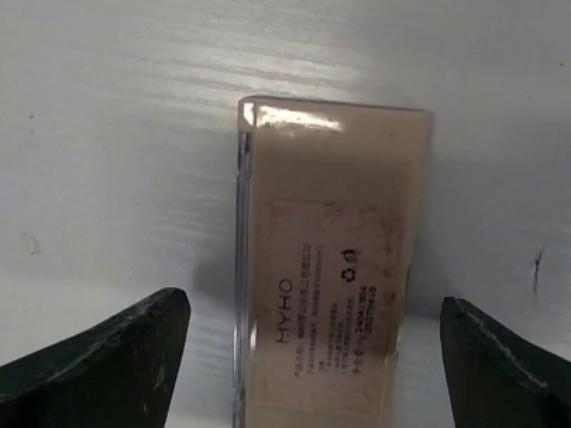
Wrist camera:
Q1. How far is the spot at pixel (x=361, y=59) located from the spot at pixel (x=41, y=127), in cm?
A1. 8.8 centimetres

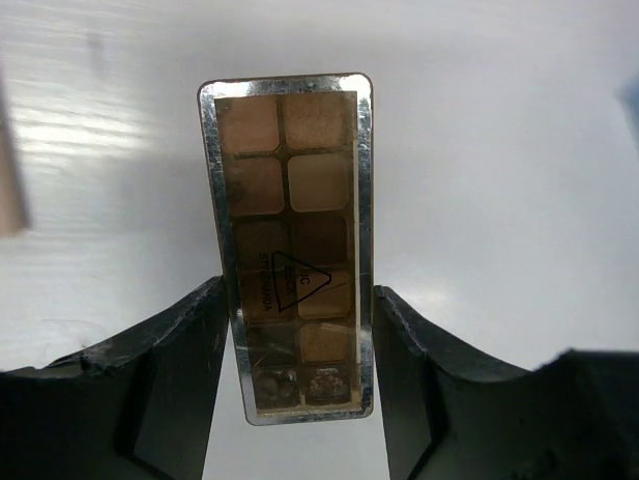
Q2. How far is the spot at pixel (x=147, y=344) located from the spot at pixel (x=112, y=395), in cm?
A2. 2.3 centimetres

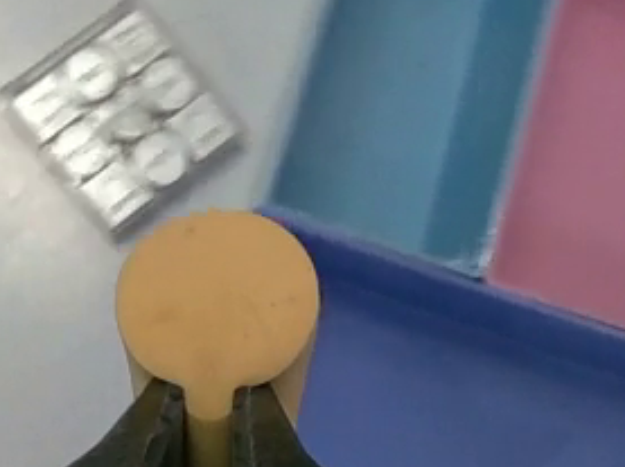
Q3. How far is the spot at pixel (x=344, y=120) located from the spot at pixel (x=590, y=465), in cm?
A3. 16.7 centimetres

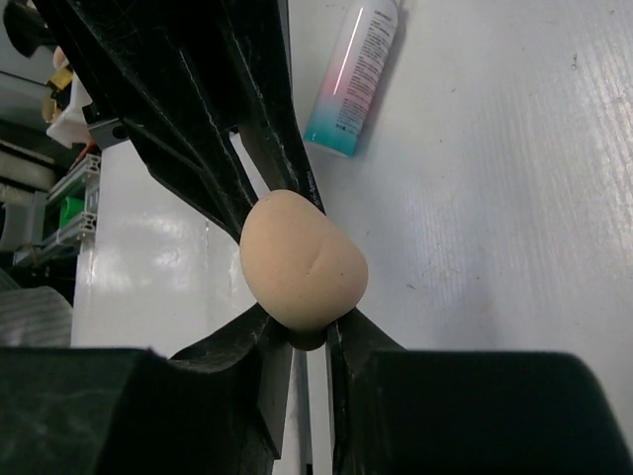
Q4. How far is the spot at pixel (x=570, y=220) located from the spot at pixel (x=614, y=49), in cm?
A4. 10.2 centimetres

